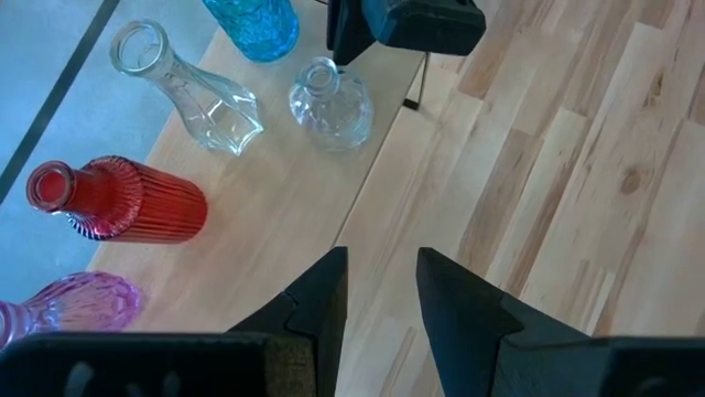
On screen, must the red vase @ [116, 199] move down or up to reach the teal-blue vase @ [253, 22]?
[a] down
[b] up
b
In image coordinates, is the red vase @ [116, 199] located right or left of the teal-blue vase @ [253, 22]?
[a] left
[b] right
a
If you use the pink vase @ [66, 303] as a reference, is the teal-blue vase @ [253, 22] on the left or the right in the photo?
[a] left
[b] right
b
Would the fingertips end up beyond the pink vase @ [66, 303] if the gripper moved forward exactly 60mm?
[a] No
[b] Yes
a
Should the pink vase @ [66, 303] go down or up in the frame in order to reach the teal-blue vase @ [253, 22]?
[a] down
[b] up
b
